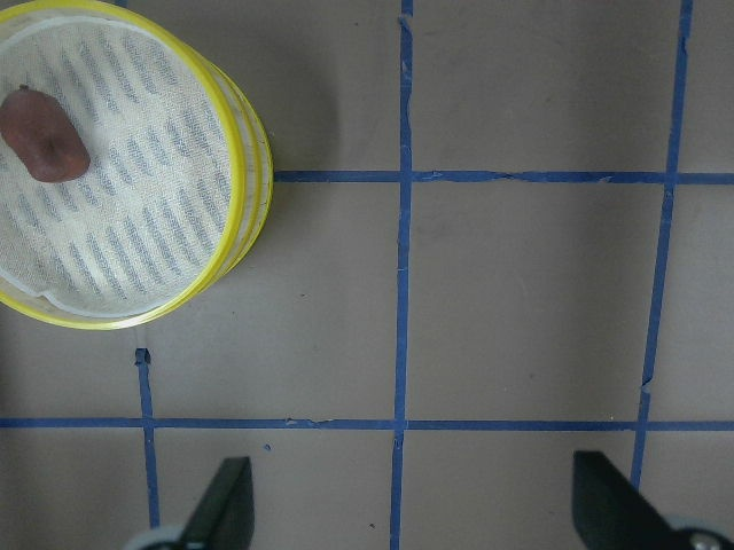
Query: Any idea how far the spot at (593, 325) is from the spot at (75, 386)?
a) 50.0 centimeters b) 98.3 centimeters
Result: a
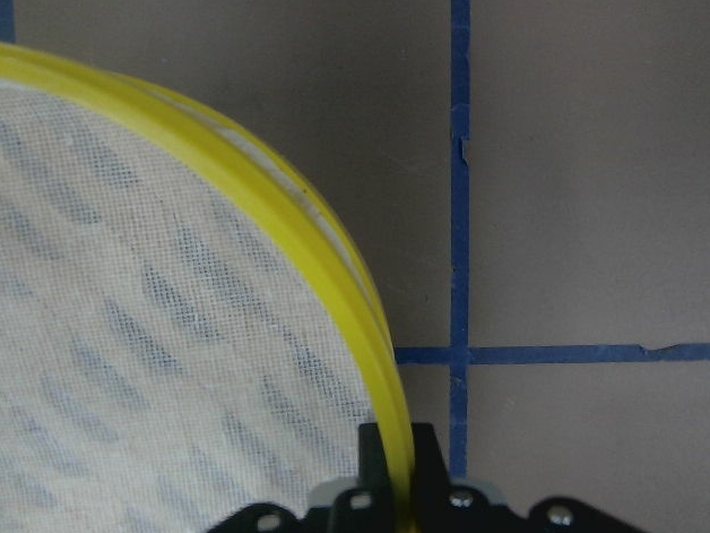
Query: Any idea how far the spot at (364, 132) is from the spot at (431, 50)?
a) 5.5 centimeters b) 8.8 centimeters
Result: a
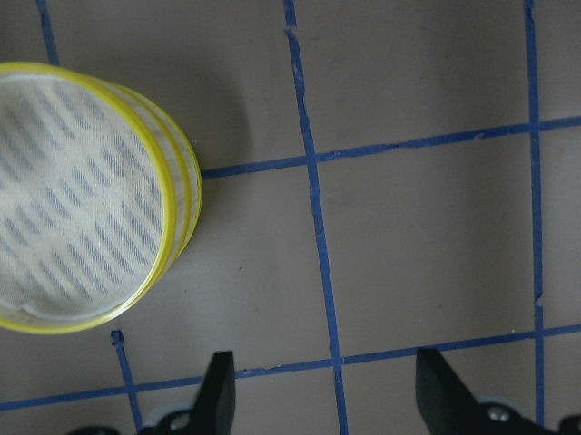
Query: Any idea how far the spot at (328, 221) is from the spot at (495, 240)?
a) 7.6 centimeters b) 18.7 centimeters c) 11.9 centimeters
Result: b
